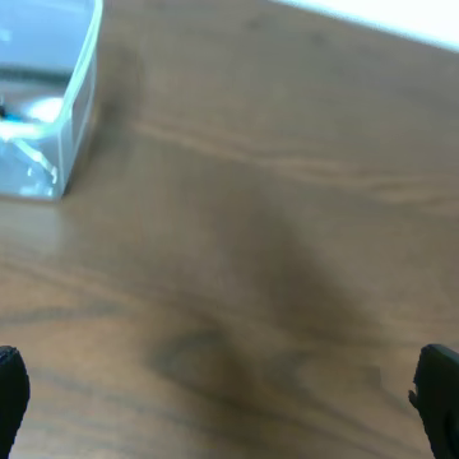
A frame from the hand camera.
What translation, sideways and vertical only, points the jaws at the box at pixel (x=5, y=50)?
It needs 8.3 inches left and 2.4 inches up.
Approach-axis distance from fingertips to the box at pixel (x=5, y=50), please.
The box at pixel (x=5, y=50): 14.8 inches.
